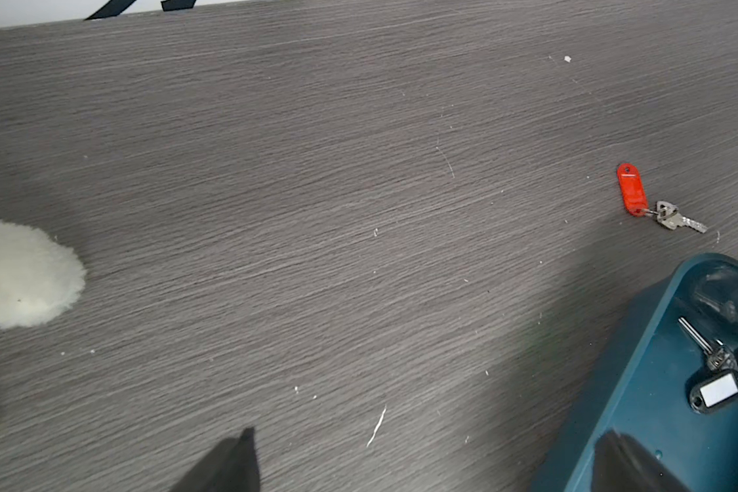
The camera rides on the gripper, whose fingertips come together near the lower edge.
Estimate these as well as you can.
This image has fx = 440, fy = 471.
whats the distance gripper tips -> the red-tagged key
39 cm.
